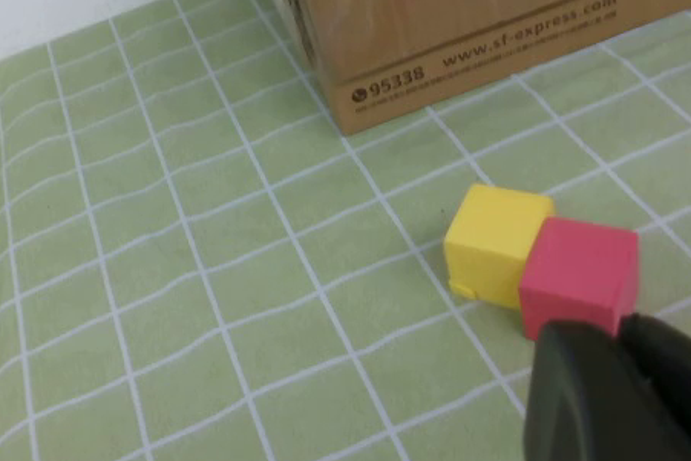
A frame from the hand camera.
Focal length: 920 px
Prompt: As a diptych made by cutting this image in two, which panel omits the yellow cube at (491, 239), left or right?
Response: left

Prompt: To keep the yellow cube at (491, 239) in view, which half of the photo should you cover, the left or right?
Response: left

